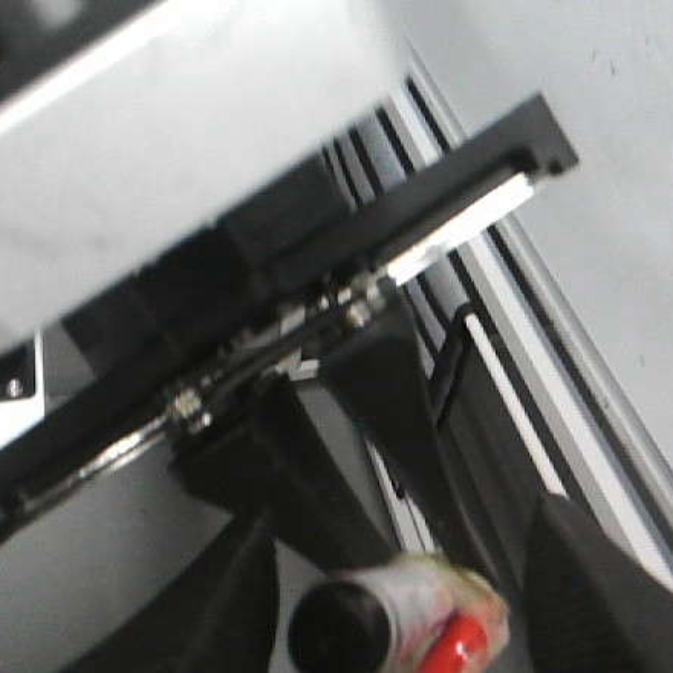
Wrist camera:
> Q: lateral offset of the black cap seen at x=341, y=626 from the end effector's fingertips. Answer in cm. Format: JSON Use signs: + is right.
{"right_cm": -1.0}
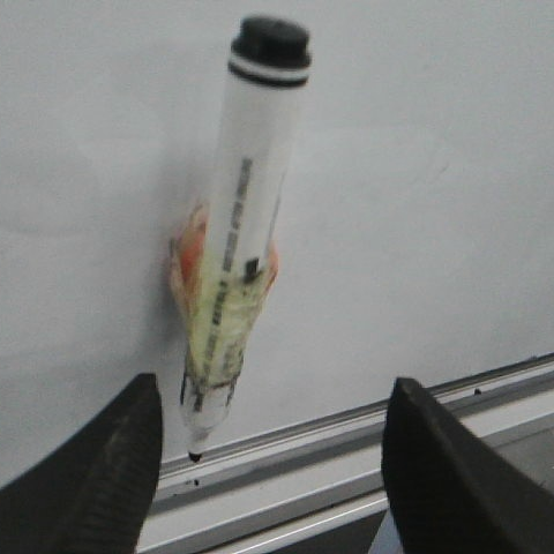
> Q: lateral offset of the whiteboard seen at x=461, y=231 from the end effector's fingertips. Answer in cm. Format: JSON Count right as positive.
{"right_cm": 6.4}
